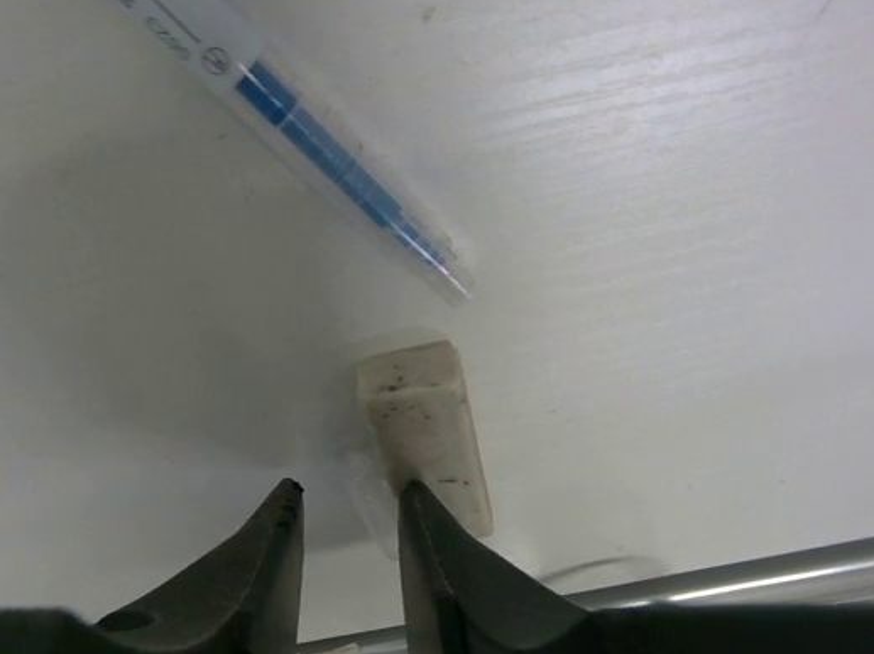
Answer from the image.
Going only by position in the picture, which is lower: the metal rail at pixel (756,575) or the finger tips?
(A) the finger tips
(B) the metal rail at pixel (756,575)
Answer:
(B) the metal rail at pixel (756,575)
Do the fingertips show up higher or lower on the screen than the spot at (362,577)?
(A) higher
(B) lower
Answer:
(A) higher
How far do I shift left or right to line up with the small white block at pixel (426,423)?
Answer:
0.015 metres to the right.
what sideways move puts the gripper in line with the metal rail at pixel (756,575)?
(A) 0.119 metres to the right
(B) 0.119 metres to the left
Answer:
(A) 0.119 metres to the right
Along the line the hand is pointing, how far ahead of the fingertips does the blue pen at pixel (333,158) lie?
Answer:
0.012 metres.
